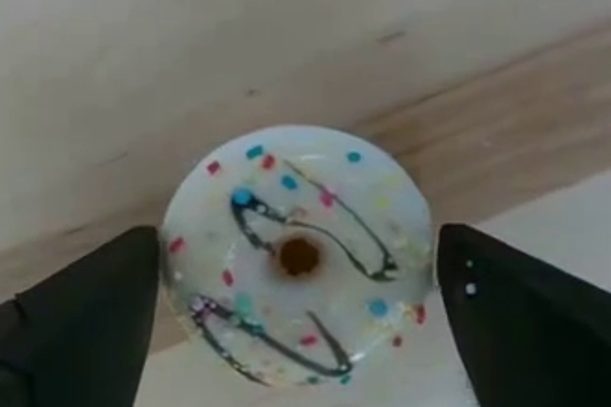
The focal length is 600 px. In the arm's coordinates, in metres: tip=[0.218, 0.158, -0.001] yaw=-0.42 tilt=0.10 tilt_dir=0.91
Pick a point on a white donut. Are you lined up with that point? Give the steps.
White donut: pixel (297, 256)
Going straight down, the gripper lands at: (304, 255)
Gap right in the image ≈ -0.003 m
Gap up in the image ≈ 0.003 m
Image right, in the arm's axes = (cos(yaw), sin(yaw)) = (cos(-0.42), sin(-0.42)) = (0.913, -0.408)
Image up, in the arm's axes = (-sin(yaw), cos(yaw)) = (0.408, 0.913)
Move = gap right × image right + gap up × image up = -0.003 × (0.913, -0.408) + 0.003 × (0.408, 0.913) = (-0.002, 0.004) m
New position = tip + move = (0.218, 0.158) + (-0.002, 0.004) = (0.216, 0.162) m
Length of the move = √((-0.002)² + 0.004²) = 0.004 m
Lined up (within 0.02 m)? 0.004 < 0.02, so yes
